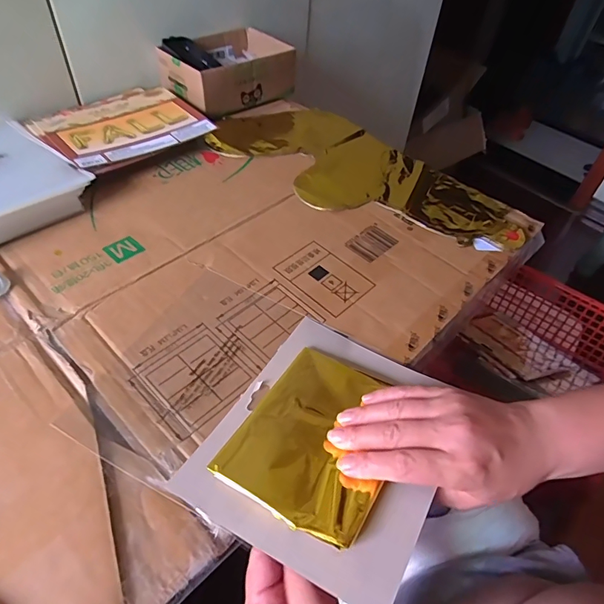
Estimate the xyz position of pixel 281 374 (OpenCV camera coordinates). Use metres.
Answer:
(-0.018, 0.062, 0.380)

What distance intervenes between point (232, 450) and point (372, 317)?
19.3 cm

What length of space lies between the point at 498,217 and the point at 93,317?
0.486 metres

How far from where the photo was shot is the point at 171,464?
12.91 inches

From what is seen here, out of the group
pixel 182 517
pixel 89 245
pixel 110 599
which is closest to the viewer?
pixel 110 599

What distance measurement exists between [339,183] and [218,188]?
161 mm

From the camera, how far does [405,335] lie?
429 millimetres

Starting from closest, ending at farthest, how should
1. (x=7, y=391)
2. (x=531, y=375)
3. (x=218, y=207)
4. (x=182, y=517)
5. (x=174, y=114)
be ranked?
1. (x=182, y=517)
2. (x=7, y=391)
3. (x=218, y=207)
4. (x=174, y=114)
5. (x=531, y=375)

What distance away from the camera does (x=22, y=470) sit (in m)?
0.313

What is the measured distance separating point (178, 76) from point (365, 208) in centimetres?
37.1

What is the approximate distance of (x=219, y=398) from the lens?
365mm

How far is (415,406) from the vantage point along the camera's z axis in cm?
31.5

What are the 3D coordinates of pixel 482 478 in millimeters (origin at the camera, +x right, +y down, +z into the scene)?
(113, 110, 276)

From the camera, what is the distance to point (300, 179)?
569 mm

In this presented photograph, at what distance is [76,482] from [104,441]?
0.035 m

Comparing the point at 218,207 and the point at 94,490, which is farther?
the point at 218,207

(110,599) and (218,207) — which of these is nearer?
(110,599)

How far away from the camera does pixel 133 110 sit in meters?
0.640

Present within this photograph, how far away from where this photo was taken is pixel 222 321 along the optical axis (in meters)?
0.417

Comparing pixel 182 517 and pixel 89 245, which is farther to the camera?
pixel 89 245

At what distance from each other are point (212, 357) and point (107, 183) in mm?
304

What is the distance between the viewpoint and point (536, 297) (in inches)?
38.21

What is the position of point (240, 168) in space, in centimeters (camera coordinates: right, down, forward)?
(-8.2, -18.0, 59.4)
